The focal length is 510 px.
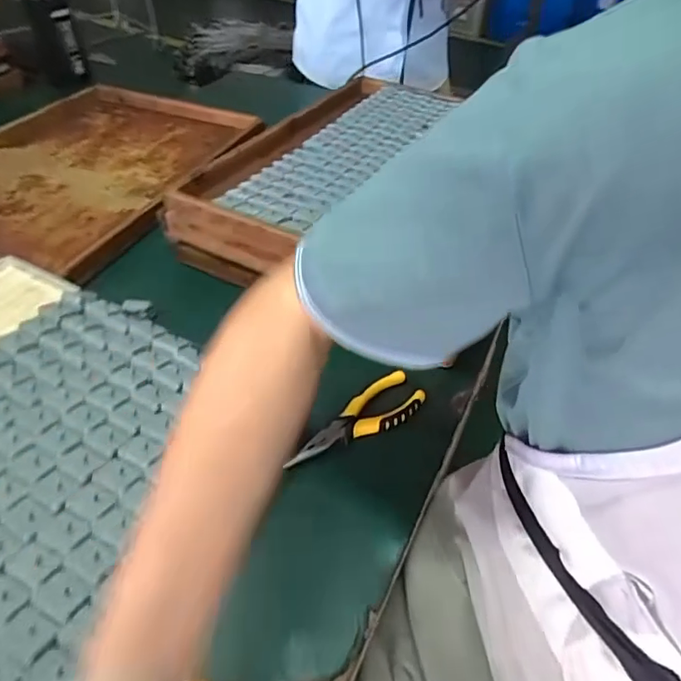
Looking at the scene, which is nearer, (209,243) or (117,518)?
(117,518)

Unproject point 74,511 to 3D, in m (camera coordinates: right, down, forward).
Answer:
(-0.194, 0.120, 0.407)

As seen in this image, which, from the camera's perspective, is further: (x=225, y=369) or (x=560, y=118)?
(x=225, y=369)

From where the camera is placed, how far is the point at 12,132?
863 millimetres

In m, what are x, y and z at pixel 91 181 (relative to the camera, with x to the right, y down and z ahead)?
(-0.391, -0.256, 0.799)

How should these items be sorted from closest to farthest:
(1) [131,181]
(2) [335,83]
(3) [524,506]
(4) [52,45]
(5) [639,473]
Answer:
(5) [639,473]
(3) [524,506]
(1) [131,181]
(2) [335,83]
(4) [52,45]

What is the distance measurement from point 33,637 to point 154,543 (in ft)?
0.477

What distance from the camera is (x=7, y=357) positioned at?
50.3cm

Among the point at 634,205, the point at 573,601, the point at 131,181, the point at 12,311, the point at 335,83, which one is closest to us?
the point at 634,205

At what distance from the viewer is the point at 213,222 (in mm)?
591

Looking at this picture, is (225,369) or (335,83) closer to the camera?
(225,369)

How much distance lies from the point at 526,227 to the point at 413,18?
1.050m

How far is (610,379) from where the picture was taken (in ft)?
0.714

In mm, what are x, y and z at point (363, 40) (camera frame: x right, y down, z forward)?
(49, -648, 1015)

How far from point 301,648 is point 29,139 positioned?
0.908 meters

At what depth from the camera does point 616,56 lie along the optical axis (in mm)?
158

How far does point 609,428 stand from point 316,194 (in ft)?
1.480

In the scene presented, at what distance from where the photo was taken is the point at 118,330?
0.523 metres

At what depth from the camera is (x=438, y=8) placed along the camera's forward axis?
102.0 cm

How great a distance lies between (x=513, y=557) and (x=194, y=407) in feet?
0.775

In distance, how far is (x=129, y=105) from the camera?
0.970m

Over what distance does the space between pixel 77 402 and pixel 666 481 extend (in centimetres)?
44.2

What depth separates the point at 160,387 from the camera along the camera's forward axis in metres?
0.482
